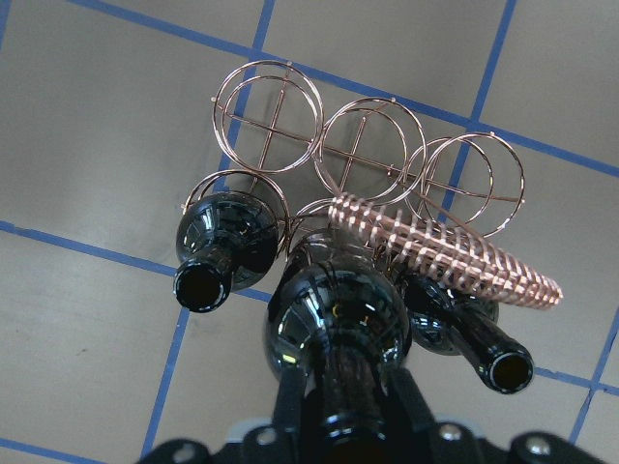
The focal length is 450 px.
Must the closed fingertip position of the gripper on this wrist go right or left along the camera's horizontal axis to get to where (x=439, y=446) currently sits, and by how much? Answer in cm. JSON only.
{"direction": "right", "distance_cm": 1.9}

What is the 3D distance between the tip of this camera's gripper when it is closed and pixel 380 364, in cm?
2.2

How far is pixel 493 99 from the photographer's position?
1.535 ft

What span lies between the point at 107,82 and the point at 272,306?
346 mm

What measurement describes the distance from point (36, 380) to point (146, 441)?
0.14m

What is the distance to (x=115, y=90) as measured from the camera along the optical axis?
444 millimetres

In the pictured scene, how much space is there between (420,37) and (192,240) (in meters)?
0.32

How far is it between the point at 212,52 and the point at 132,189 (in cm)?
16.0

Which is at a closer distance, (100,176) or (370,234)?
(370,234)

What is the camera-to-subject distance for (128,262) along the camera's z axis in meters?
0.47

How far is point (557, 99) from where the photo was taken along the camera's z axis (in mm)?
472

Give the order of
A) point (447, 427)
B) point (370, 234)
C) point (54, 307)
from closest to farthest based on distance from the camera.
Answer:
point (447, 427) → point (370, 234) → point (54, 307)

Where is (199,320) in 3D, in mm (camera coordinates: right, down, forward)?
(-125, 99, 483)

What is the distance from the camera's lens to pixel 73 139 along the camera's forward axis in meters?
0.45

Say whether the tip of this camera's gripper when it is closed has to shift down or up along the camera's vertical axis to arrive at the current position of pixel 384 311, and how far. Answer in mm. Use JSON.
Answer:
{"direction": "up", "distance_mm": 23}

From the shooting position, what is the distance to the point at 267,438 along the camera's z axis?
0.362ft

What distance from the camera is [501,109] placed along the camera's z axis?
18.50 inches

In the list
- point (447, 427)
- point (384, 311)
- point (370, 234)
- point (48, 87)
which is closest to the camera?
point (447, 427)

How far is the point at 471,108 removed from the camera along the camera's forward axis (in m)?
0.47

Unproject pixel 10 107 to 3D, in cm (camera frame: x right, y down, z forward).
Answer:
(-30.3, -12.0, 44.1)

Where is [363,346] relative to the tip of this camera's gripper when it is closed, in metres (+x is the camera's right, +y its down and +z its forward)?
(0.008, -0.014, 0.016)

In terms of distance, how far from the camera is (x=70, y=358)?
480mm

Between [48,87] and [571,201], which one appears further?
[571,201]

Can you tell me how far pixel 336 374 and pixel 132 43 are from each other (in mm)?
414

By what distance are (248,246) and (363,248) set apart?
0.246 feet

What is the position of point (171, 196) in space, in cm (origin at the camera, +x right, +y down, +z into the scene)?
(-14.9, -3.3, 46.2)

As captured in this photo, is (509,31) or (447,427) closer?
(447,427)
